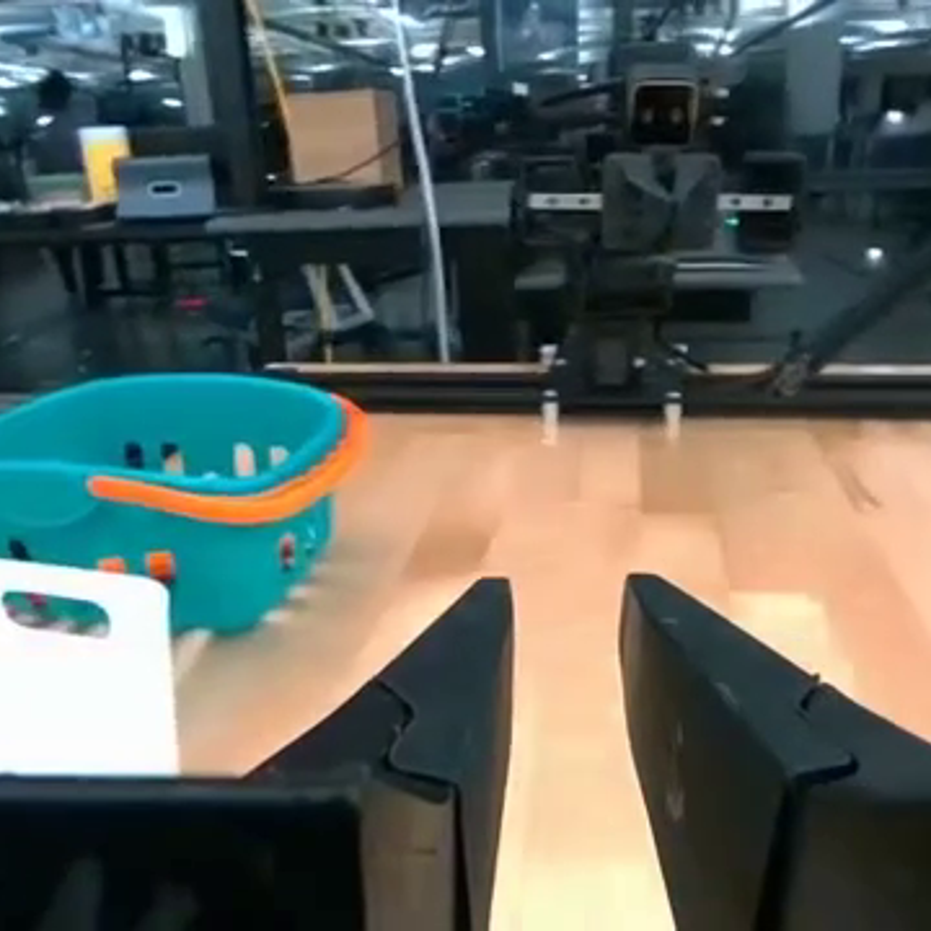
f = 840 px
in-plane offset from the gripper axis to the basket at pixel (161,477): Left by 16 cm, then down by 8 cm.
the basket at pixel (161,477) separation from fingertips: 32 cm.
